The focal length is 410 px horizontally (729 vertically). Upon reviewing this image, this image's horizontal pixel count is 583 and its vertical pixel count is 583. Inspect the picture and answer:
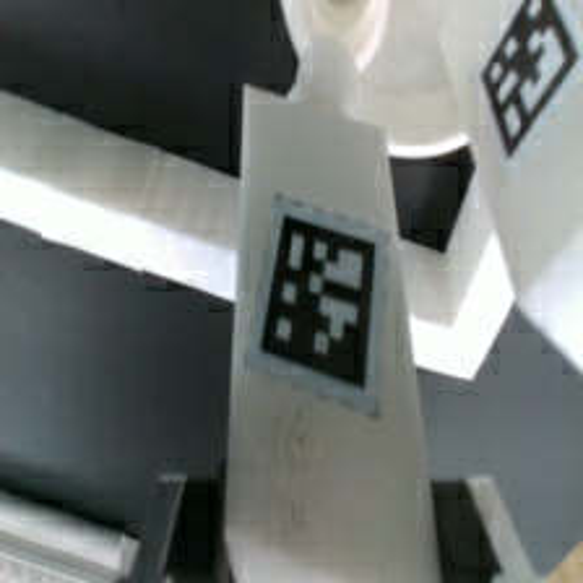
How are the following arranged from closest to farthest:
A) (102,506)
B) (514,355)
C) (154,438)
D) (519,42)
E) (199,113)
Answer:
(519,42) < (199,113) < (514,355) < (154,438) < (102,506)

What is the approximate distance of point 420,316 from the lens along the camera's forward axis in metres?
0.20

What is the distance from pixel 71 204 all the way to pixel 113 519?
291 mm

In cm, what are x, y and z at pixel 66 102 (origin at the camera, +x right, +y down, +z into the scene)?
(-11.5, -5.2, 20.6)

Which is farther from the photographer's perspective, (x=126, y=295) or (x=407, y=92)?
(x=126, y=295)

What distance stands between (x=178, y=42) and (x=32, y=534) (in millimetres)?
383

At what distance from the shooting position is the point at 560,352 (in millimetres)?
241

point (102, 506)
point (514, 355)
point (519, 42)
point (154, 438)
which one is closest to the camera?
point (519, 42)

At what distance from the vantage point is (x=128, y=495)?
396mm

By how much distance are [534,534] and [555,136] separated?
0.995 ft

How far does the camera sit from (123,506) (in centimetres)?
40.8

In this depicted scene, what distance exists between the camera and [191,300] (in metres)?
0.26

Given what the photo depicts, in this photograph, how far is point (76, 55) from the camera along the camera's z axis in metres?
0.20

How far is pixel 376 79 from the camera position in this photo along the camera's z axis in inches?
6.74

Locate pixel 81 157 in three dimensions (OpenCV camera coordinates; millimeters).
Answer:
(-104, -35, 201)

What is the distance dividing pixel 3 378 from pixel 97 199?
0.21 meters

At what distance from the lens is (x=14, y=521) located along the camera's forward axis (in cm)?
42.1

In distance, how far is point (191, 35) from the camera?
7.21 inches

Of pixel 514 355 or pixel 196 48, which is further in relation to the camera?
pixel 514 355

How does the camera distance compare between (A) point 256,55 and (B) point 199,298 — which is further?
(B) point 199,298

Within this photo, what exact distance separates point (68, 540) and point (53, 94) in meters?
0.32

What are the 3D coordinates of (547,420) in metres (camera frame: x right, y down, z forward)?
(0.165, 0.049, 0.269)

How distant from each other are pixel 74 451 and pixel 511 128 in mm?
379
